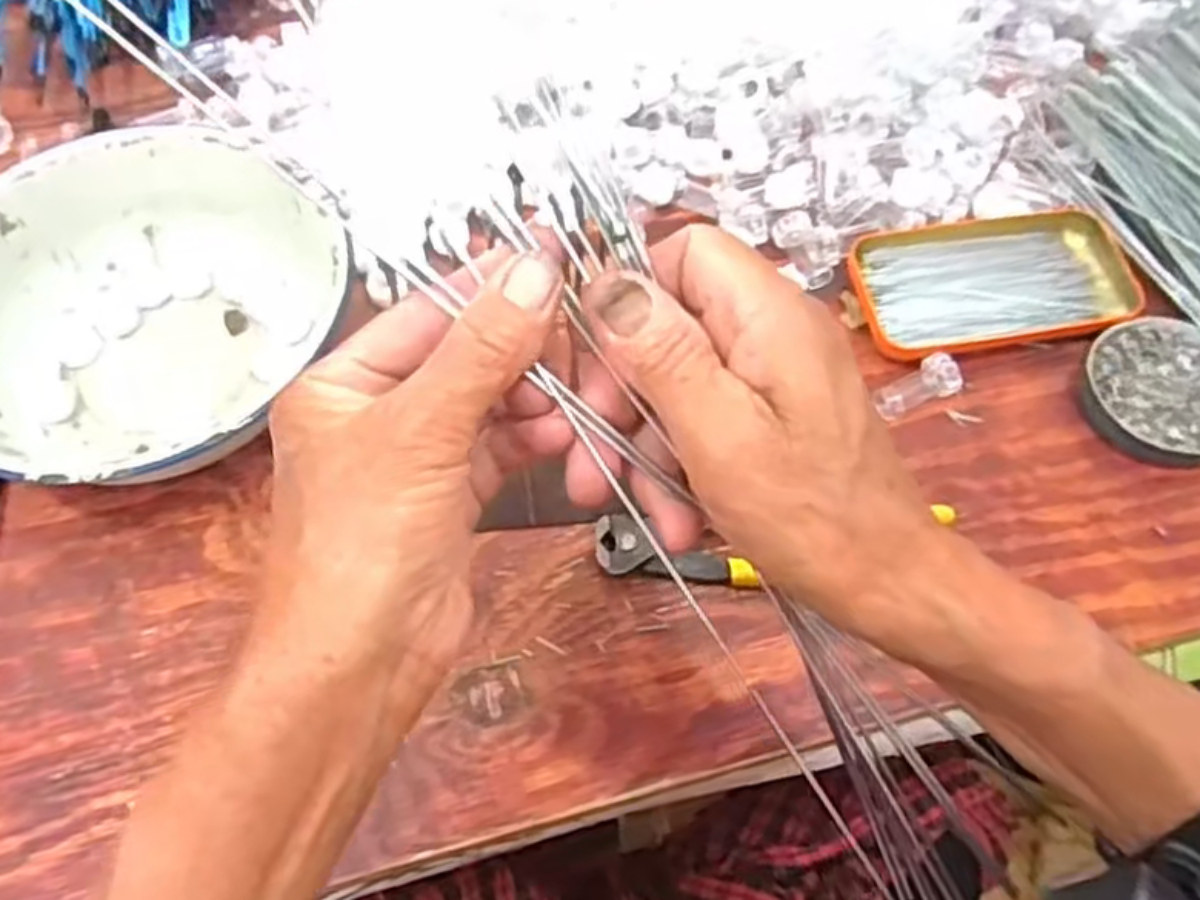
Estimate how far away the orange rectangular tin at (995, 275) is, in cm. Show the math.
Endpoints: (858, 304), (1129, 262)
Actual size ≈ 14.8 cm
Size in the image = √((1129 - 858)² + (304 - 262)²) = 274 px
Focal length ≈ 1010 px
Depth = focal length × actual size / size in the image = 1010 × 14.8 / 274 = 54.6 cm
